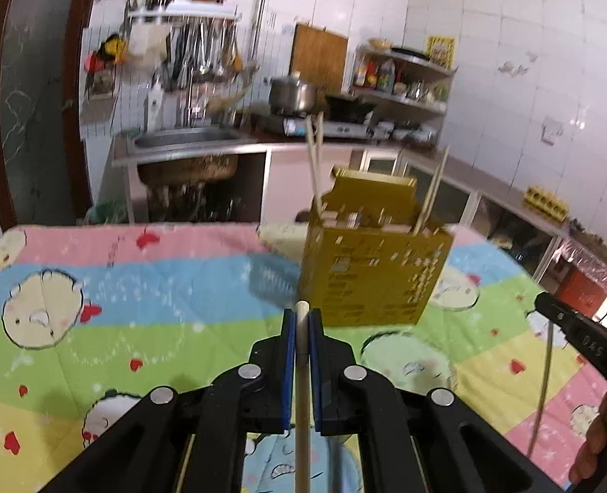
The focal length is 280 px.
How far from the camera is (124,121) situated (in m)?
1.121

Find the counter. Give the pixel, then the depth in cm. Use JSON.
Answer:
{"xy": [119, 287], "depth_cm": 30.4}

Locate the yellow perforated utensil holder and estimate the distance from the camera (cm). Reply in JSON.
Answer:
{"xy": [374, 273], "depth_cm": 28.6}

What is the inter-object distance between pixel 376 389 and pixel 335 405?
0.038 ft

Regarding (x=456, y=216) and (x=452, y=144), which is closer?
(x=456, y=216)

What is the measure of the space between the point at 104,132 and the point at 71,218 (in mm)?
517

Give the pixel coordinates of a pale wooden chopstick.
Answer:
(303, 437)

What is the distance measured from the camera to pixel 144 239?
1.282ft

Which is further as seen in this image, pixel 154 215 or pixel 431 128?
pixel 431 128

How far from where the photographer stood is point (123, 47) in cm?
80.9

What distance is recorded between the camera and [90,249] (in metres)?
0.349

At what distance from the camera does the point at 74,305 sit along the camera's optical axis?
258 millimetres

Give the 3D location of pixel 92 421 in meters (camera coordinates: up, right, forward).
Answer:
(-0.154, -0.186, 0.159)

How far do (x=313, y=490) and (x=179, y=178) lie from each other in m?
1.083

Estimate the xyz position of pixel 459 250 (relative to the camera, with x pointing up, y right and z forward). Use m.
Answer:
(-0.008, 0.315, 0.507)

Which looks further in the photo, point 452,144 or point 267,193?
point 452,144

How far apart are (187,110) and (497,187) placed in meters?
1.746

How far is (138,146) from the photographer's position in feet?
2.975

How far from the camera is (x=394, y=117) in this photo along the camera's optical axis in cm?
205.7

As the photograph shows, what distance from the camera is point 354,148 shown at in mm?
1350
